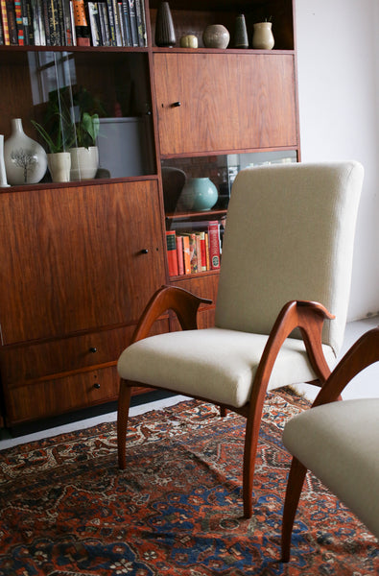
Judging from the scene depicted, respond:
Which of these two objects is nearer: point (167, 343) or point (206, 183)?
point (167, 343)

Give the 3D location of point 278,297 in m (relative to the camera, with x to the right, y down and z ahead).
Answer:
(0.30, 0.03, 2.03)

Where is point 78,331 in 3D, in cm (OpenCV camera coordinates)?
(-45, 18, 248)

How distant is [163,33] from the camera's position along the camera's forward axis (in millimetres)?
2557

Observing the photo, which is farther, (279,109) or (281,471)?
(279,109)

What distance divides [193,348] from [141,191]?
914mm

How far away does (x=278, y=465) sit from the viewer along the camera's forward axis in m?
1.99

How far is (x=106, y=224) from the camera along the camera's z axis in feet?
8.14

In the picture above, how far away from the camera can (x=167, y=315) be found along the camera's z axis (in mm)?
2660

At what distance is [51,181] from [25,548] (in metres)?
1.35

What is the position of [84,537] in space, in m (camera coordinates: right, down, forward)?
(-0.29, 0.68, 1.69)

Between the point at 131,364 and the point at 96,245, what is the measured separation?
28.6 inches

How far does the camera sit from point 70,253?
7.97 feet

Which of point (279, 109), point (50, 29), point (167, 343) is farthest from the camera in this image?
point (279, 109)

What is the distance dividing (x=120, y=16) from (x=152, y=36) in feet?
0.74

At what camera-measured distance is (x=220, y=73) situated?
104 inches

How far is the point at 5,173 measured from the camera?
2344 millimetres

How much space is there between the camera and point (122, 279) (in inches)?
100

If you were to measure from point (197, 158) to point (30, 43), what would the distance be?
0.81 m

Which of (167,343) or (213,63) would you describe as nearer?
(167,343)

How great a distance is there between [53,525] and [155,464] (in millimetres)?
434

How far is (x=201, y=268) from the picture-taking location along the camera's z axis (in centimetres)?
276

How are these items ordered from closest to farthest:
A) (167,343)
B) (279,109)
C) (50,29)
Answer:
(167,343) < (50,29) < (279,109)
